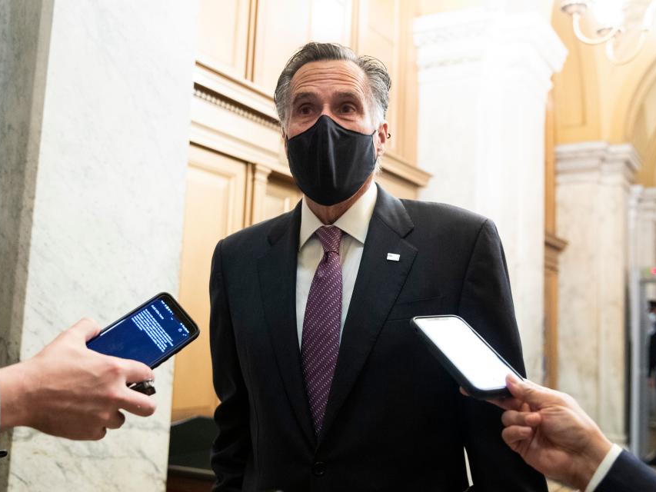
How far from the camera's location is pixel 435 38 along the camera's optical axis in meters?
6.26

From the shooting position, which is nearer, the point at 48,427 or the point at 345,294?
the point at 48,427

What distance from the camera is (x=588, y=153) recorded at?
31.2 feet

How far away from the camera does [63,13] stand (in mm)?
2302

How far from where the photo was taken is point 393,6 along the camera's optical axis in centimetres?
619

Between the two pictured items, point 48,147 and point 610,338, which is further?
point 610,338

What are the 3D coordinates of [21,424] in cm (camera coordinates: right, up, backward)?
(-57, -33, -128)

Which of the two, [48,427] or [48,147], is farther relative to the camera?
[48,147]

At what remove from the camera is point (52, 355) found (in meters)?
1.30

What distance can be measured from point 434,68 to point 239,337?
503 cm

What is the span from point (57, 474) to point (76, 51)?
4.63 feet

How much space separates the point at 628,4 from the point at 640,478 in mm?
8996

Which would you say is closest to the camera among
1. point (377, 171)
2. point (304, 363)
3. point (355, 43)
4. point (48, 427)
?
point (48, 427)

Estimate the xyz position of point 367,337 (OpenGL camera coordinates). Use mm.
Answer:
(98, -225, -1674)

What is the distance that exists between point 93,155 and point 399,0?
4.61 meters

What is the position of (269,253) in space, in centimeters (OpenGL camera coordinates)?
(-16, -2, -192)

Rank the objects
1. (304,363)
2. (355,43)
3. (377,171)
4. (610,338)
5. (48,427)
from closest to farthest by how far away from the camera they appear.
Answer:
(48,427) → (304,363) → (377,171) → (355,43) → (610,338)

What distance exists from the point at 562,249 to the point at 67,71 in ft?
27.5

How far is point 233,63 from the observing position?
14.0 ft

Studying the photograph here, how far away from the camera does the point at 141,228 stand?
255cm

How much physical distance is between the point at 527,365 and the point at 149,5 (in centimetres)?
480

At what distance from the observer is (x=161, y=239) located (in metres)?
2.63

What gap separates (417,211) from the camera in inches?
74.9
